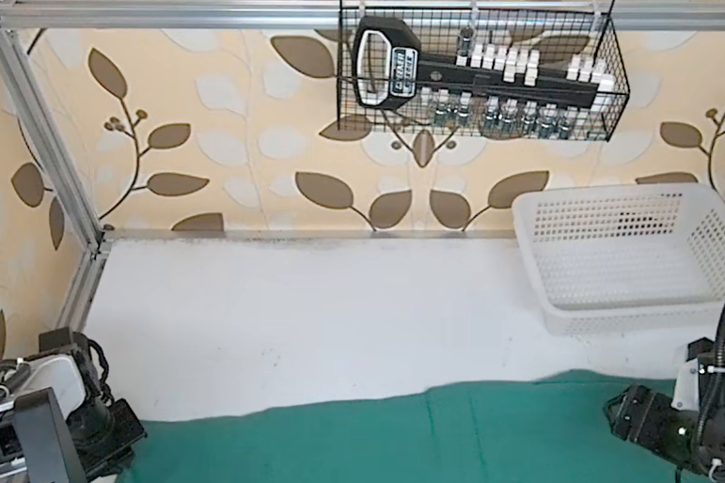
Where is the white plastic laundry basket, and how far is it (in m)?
(655, 256), 1.198 m
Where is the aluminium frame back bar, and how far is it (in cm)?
(13, 13), 92.7 cm
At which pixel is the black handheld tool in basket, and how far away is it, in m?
(391, 67), 0.862 m
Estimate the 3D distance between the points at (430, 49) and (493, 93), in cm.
9.6
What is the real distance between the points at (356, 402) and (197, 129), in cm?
49.9
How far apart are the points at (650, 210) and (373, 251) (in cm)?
47.7
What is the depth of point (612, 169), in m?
1.17
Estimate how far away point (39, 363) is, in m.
0.69
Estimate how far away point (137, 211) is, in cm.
123.5
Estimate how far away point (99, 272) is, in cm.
119.2
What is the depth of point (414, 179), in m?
1.18
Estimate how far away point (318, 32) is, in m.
0.97
